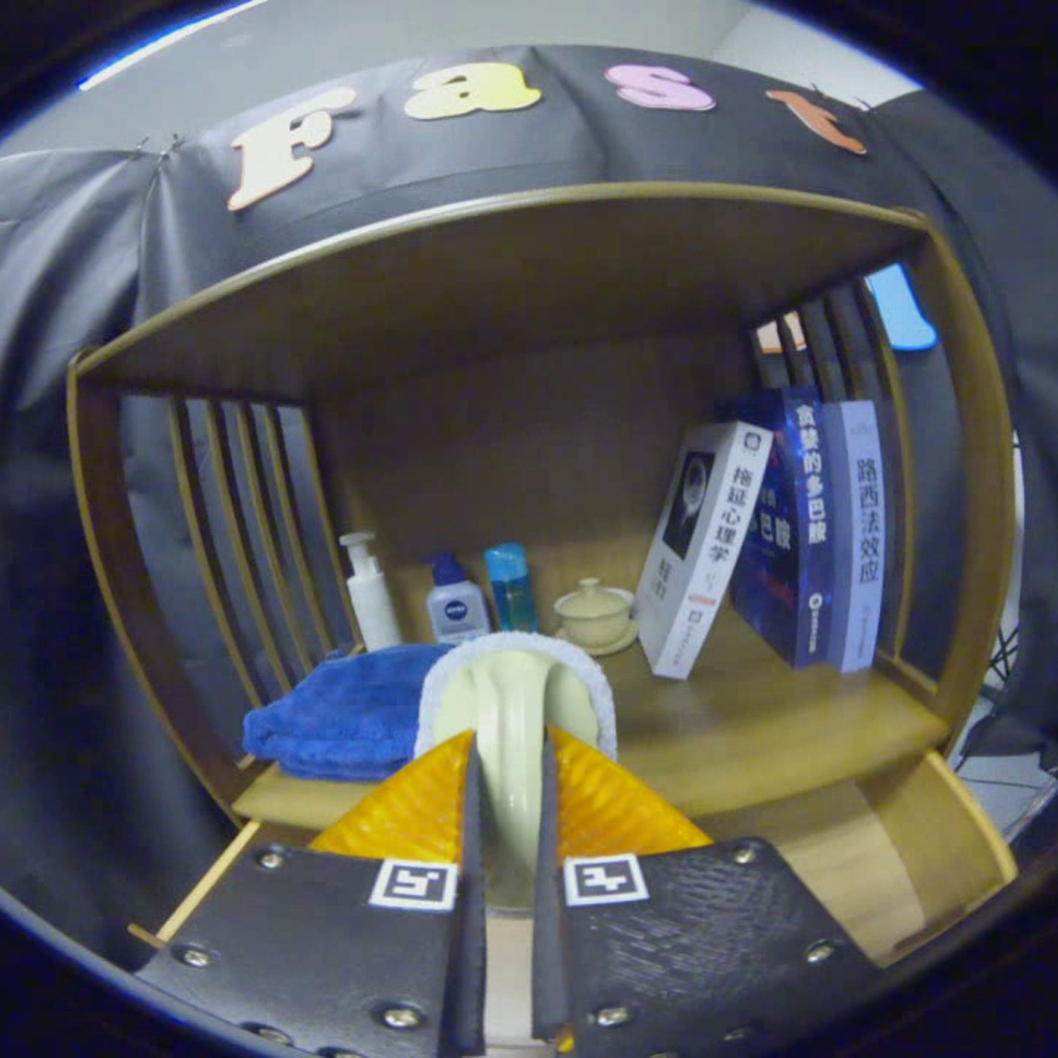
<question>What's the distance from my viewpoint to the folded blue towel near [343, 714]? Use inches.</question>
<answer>12.4 inches</answer>
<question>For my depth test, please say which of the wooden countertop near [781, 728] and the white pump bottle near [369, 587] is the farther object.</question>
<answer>the white pump bottle</answer>
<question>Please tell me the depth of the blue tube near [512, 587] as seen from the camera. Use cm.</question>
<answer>47.1 centimetres</answer>
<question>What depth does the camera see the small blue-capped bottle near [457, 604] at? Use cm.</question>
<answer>49.5 centimetres</answer>
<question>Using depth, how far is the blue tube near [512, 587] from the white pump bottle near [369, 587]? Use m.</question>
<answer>0.155 metres</answer>
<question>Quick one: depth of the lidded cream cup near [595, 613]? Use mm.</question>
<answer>450 millimetres</answer>
